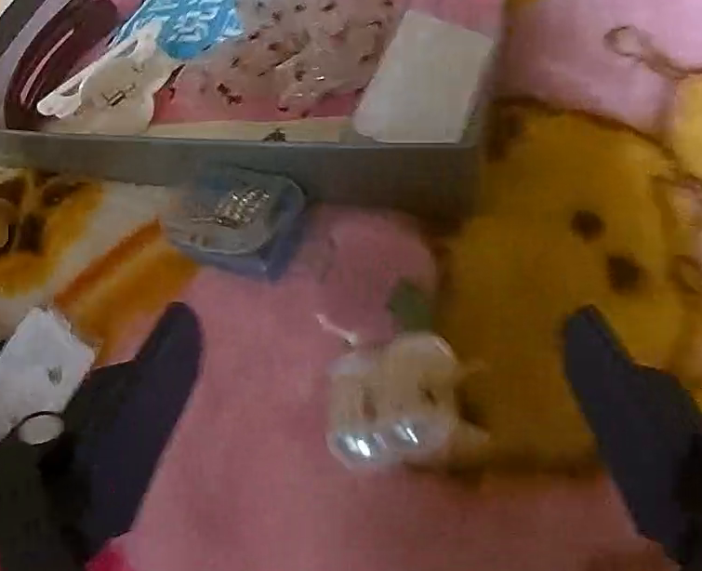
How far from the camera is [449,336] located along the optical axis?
0.586 feet

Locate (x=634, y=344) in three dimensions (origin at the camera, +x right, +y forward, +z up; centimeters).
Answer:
(8.6, 16.0, -2.1)

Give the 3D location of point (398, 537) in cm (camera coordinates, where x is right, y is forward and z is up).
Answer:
(1.2, 15.2, -7.3)

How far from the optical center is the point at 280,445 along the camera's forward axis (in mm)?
173

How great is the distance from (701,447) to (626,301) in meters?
0.101

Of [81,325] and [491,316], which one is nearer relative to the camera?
[491,316]

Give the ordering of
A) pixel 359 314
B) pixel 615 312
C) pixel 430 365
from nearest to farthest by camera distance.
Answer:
1. pixel 430 365
2. pixel 615 312
3. pixel 359 314

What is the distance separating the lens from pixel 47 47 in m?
0.269

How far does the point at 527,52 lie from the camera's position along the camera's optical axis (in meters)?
0.224

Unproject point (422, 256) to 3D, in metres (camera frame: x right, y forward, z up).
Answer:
(0.024, 0.194, 0.010)

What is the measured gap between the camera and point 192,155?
20.3cm

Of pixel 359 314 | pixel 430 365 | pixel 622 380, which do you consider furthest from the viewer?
pixel 359 314

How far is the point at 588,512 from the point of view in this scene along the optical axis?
5.59 inches

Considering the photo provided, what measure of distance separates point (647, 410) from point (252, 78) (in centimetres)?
19.3

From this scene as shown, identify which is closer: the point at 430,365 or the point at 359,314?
the point at 430,365

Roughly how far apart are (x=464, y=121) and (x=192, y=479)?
15.8 centimetres

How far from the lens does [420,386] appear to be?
0.467ft

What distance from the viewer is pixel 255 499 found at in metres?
0.166

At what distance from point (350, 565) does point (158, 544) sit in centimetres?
6.2

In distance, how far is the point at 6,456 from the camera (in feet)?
0.268

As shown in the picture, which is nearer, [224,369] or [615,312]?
[615,312]

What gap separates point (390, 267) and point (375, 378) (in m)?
0.053

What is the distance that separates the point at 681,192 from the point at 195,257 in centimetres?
17.6
